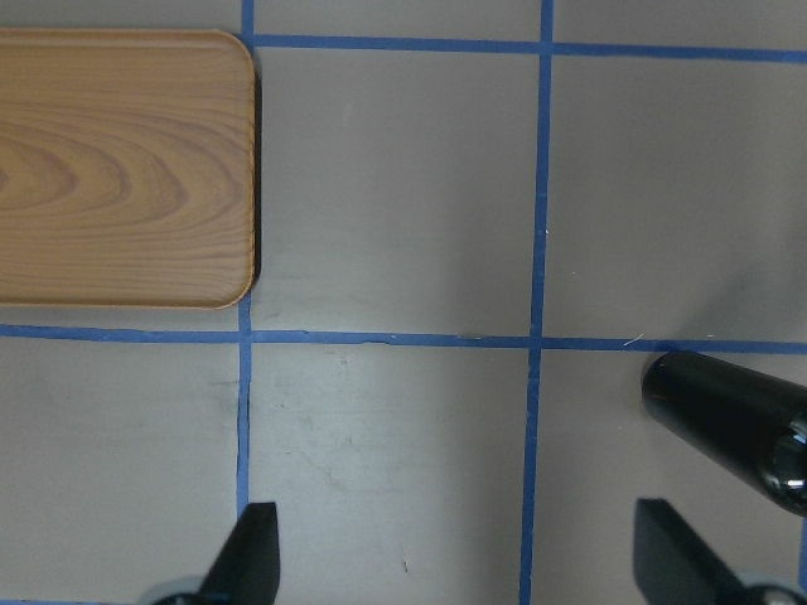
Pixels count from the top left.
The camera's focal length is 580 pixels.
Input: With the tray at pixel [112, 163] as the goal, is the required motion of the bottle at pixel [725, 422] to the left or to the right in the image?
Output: Left
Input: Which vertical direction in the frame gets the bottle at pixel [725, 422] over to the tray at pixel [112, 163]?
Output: Up
